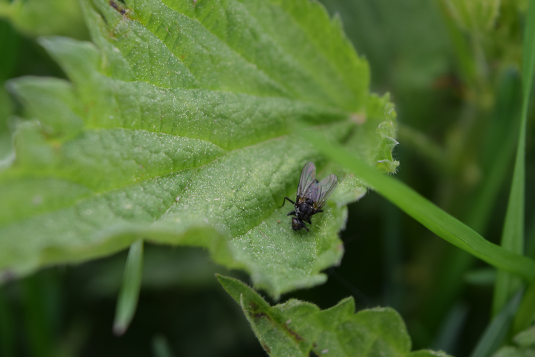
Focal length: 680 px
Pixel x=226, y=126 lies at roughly 114 mm from the camera.
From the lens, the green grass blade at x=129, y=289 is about 90 mm away.
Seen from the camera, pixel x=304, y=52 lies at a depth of 129 mm.
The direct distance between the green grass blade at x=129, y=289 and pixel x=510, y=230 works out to 63 mm.
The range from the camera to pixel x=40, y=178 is 89 mm.
